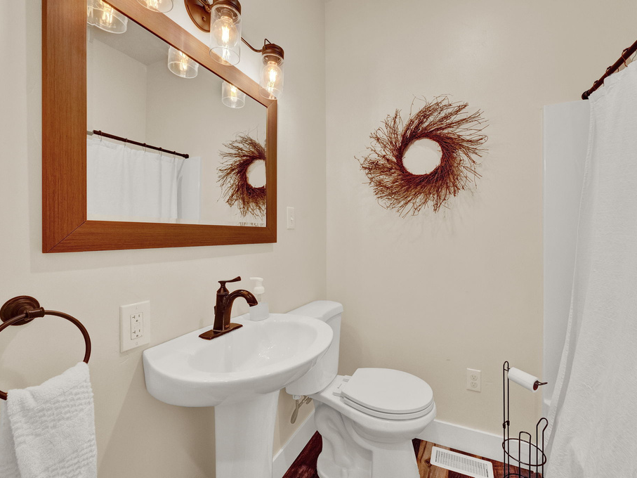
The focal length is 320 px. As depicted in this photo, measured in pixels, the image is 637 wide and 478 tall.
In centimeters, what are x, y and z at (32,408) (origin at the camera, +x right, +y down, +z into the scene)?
(-49, 29, 57)

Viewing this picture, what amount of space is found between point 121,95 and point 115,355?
2.25ft

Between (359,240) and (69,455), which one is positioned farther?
(359,240)

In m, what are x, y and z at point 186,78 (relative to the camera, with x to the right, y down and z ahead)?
(-0.43, -0.53, 1.06)

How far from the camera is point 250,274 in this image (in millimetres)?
1345

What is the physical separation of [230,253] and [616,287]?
4.10ft

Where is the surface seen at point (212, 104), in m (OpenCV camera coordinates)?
(-0.38, -0.49, 1.17)

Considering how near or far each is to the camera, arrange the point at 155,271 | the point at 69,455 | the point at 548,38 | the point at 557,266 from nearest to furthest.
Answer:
the point at 69,455 < the point at 155,271 < the point at 557,266 < the point at 548,38

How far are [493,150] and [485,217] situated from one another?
0.34m

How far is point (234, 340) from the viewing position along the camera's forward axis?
1075mm

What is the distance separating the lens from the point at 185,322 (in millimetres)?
1044

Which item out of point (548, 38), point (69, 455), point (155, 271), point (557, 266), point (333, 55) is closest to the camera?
point (69, 455)

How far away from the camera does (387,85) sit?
1809 millimetres

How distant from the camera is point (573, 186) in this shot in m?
1.21

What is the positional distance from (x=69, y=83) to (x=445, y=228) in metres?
1.59

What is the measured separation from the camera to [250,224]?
52.9 inches

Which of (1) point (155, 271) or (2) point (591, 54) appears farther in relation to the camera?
(2) point (591, 54)

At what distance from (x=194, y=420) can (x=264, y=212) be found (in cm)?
82

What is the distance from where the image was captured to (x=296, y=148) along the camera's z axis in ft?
5.48

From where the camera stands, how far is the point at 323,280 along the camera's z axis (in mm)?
1965

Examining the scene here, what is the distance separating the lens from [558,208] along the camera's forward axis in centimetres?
123

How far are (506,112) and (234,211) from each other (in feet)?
4.57

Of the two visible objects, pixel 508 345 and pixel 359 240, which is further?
pixel 359 240
